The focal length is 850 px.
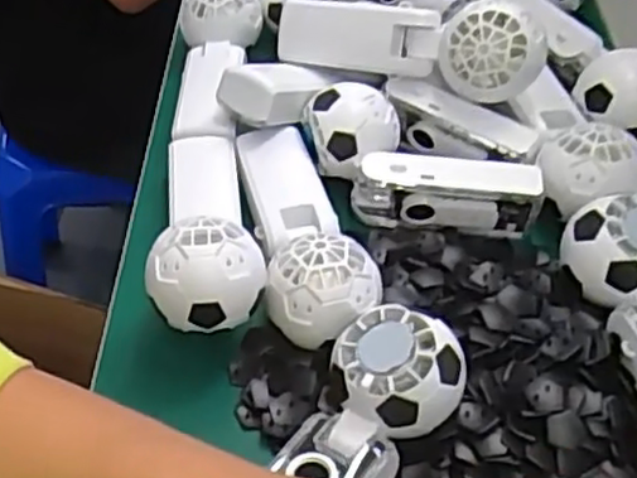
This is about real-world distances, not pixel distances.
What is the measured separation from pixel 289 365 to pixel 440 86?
0.717ft

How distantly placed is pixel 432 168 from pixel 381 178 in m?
0.030

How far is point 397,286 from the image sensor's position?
1.584 ft

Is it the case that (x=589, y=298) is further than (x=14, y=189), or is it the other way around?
(x=14, y=189)

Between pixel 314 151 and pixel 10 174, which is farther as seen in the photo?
pixel 10 174

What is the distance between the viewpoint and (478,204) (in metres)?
0.521

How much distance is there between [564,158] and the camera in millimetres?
529

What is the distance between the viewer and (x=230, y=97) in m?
0.553

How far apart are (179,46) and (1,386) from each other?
1.341ft

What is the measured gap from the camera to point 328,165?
0.552 m

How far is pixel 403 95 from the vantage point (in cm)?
57.3

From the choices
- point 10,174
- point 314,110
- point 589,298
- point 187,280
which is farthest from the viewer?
point 10,174

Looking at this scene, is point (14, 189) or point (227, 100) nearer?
point (227, 100)

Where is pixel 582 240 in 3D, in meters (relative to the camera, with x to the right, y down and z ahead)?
(0.141, 0.001, 0.483)

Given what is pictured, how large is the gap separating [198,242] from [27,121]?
0.753 metres

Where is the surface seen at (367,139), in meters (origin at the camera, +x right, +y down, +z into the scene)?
(0.030, -0.062, 0.540)

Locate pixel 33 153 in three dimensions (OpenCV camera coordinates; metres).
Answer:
(-0.387, -0.117, 1.117)

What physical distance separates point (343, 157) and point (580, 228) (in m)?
0.144

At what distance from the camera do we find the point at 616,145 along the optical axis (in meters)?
0.518

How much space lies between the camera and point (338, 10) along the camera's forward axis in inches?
22.87

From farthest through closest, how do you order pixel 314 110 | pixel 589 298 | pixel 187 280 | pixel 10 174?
pixel 10 174
pixel 314 110
pixel 589 298
pixel 187 280

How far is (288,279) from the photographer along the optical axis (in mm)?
453

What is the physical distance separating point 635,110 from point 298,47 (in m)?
0.225
